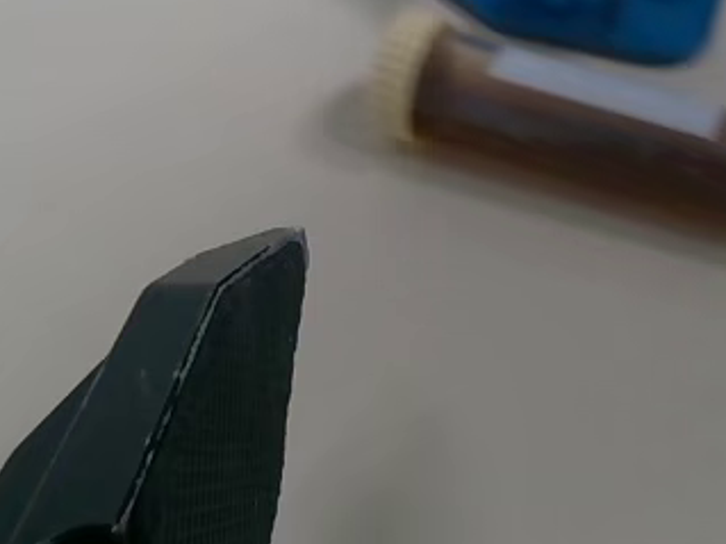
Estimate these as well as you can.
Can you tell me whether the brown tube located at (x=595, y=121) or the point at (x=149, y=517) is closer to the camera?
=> The point at (x=149, y=517)
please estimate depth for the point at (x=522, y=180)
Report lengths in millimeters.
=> 230 mm
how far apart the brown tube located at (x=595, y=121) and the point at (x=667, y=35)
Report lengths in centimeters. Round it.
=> 6 cm
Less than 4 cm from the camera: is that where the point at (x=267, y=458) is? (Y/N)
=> N
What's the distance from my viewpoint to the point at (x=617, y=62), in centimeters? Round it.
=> 26 cm
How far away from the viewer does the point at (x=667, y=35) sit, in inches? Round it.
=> 10 in
